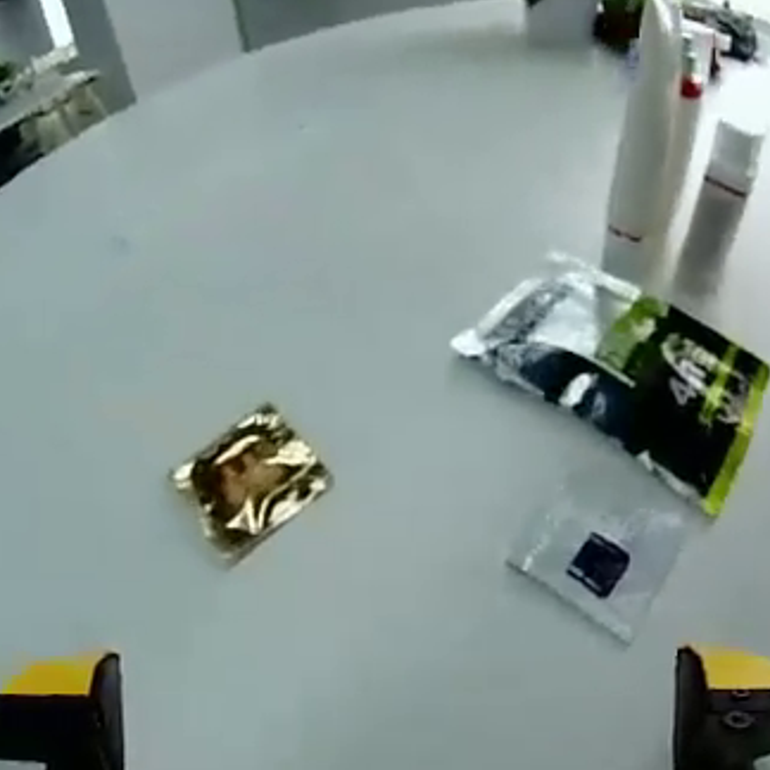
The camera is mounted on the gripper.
the small gold foil packet span across: 63 mm
Euclidean the sample pouch located at (x=576, y=333)–the small gold foil packet located at (x=257, y=474): 183 mm
the sample pouch located at (x=576, y=333) z distance from camera: 257 mm
